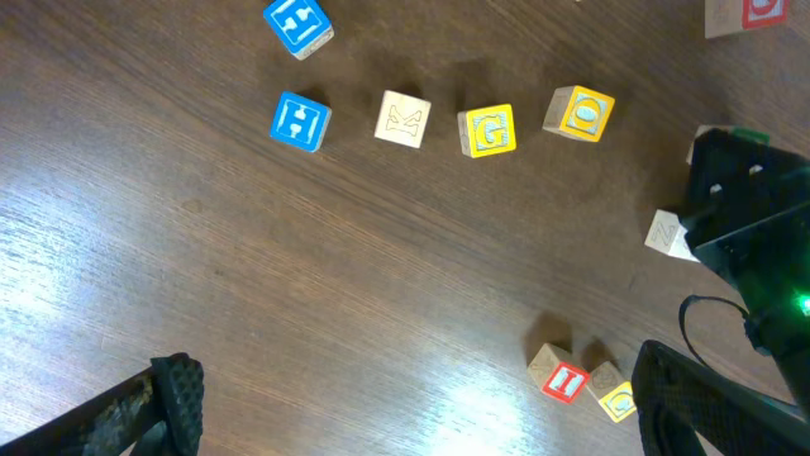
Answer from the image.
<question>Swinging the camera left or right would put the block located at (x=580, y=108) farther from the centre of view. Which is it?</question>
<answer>left</answer>
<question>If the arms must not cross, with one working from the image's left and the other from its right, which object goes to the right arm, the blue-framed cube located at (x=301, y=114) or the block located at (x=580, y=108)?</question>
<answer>the block</answer>
